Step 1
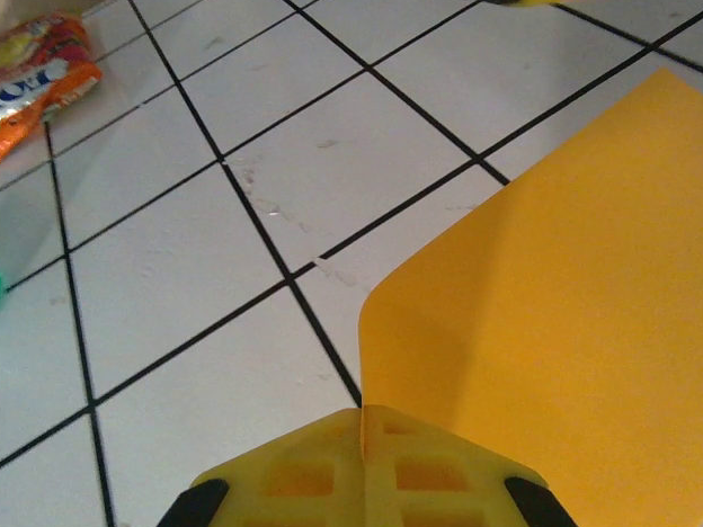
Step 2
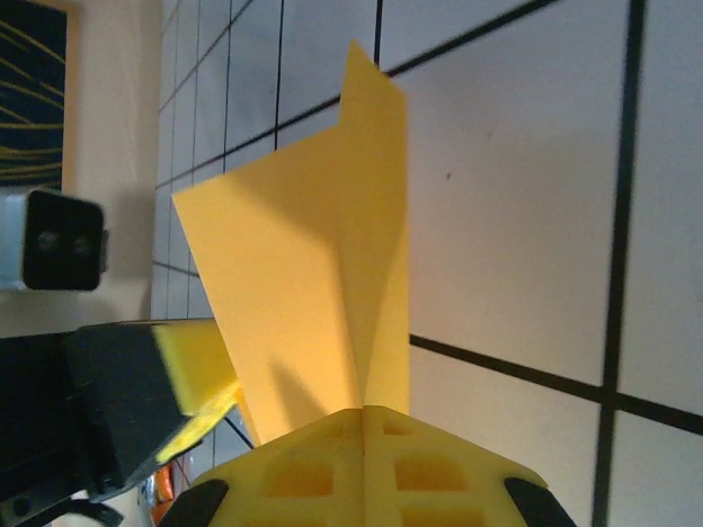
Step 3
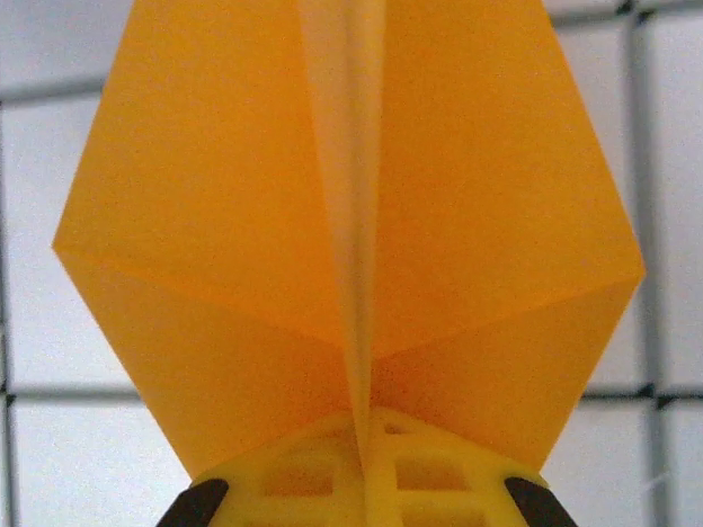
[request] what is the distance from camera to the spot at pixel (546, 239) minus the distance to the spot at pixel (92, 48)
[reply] -7.2 cm.
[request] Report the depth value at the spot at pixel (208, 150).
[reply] 7.5 cm.
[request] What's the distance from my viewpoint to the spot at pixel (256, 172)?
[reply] 7.4 cm.
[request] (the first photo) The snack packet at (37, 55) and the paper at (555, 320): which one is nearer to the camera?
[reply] The paper.
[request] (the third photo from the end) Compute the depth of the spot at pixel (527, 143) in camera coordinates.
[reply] 19.8 cm.
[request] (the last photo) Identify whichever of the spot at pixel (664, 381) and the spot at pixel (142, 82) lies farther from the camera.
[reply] The spot at pixel (664, 381).
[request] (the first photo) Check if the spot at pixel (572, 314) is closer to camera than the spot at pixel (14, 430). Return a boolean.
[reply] True
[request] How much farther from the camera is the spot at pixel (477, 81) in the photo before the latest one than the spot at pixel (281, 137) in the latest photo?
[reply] 6.2 cm.
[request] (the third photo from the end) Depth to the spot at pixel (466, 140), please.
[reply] 20.9 cm.
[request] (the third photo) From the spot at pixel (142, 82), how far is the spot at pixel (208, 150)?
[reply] 1.8 cm.
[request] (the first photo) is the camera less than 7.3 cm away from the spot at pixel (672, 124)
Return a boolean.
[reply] False
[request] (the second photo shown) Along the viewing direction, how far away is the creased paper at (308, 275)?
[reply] 12.0 cm.
